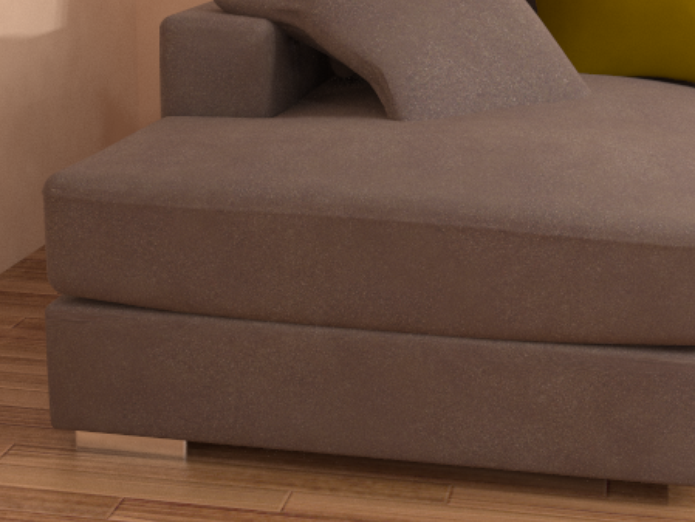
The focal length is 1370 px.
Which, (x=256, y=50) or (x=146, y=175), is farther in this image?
(x=256, y=50)

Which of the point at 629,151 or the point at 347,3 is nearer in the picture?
the point at 629,151

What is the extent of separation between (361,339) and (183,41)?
0.94 meters

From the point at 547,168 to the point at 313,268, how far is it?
18.7 inches

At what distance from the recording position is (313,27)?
2965mm

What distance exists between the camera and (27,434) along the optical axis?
9.08 ft

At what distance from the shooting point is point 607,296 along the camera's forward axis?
2358 mm

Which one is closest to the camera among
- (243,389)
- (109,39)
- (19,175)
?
(243,389)

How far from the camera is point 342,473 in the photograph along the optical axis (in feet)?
8.54

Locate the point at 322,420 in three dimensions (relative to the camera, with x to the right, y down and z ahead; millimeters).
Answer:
(-44, 293, 2542)

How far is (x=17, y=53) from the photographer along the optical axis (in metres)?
3.75

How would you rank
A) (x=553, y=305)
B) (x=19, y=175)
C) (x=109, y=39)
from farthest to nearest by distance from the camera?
(x=109, y=39) → (x=19, y=175) → (x=553, y=305)

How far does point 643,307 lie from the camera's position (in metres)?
2.35

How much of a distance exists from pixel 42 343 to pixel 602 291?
1.46 meters

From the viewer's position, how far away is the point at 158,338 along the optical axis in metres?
2.56

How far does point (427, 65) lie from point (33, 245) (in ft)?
5.00

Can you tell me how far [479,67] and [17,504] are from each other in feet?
4.32

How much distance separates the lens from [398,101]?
2.86 meters

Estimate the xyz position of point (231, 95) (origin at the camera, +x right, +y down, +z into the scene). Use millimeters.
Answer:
(-256, -369, 3076)

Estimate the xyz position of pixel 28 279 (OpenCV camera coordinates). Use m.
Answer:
(-0.84, 0.05, 3.71)

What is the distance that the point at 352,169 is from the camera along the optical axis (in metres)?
2.52

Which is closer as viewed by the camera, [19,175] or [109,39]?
[19,175]

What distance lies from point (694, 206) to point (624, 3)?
4.10 ft
